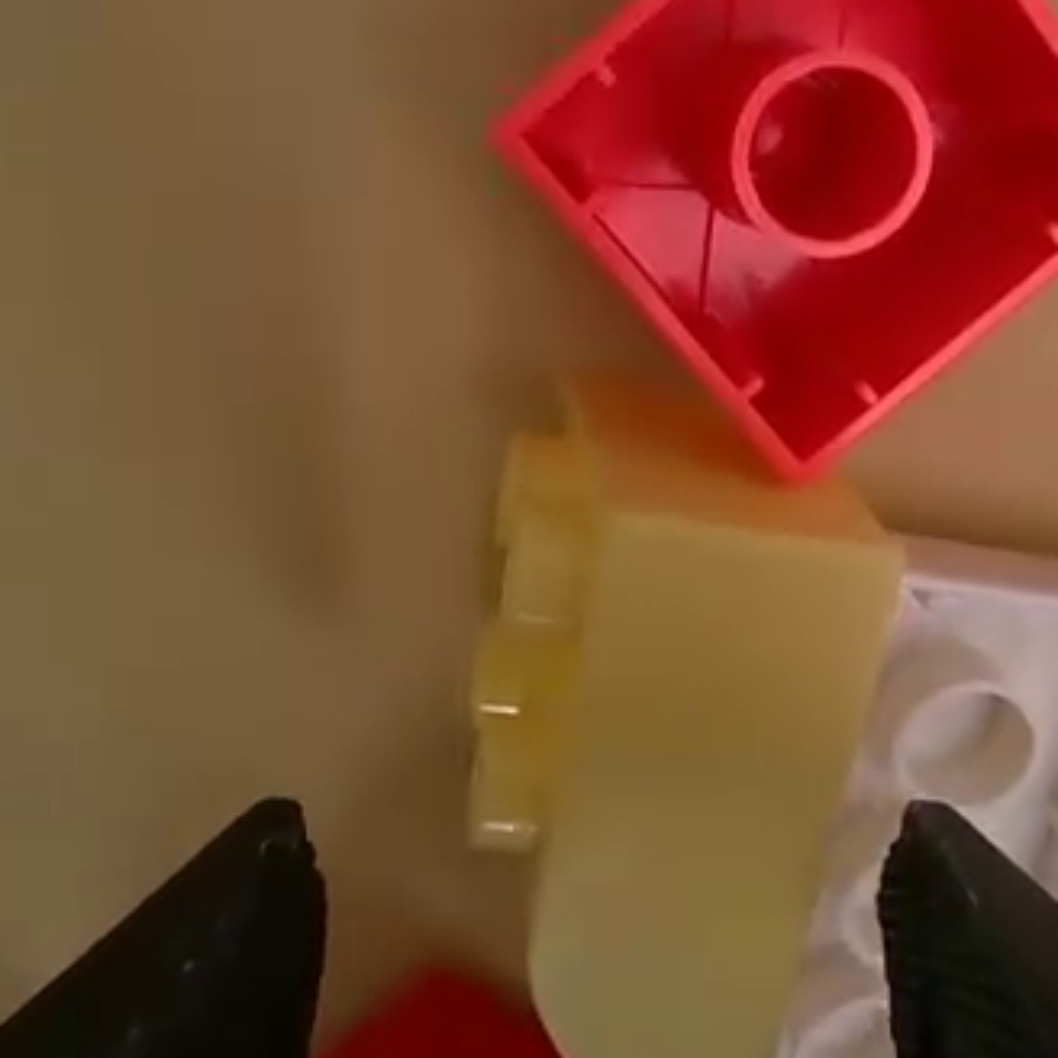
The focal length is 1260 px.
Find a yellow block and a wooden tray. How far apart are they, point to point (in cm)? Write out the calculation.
Yellow block: at (675, 675), depth: about 8.3 cm
Wooden tray: at (66, 314), depth: about 10.0 cm
Offset across the image: about 5.4 cm
Depth offset = 10.0 - 8.3 = 1.7 cm
Distance = sqrt(offset across the image^2 + depth offset^2) = sqrt(5.4^2 + 1.7^2) = 5.7 cm
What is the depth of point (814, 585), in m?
0.081
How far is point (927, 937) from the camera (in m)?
0.084
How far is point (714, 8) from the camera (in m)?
0.095
